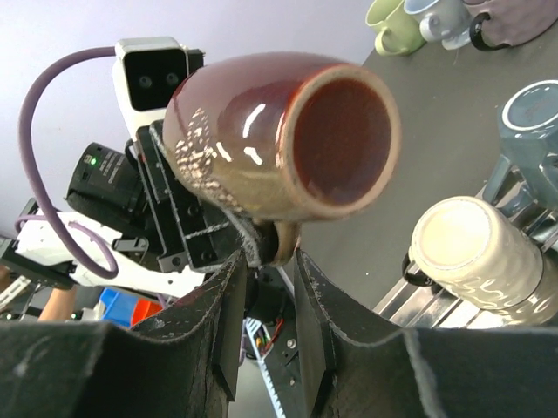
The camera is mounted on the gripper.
- Range to the cream mug seen at (474, 252)?
- Approximately 28.2 centimetres.
- Which one is more distant from the lens: point (357, 286) or point (396, 66)?
- Point (396, 66).
- I want to know how far point (556, 111) is from the camera.
- Approximately 25.4 centimetres.
- Please determine whether point (275, 239) is closer to the camera than point (102, 117). Write 1 for yes and 0 for no.
- 1
- Less than 21 centimetres between the lens and point (3, 252)? Write 1 for yes and 0 for no.
- 0
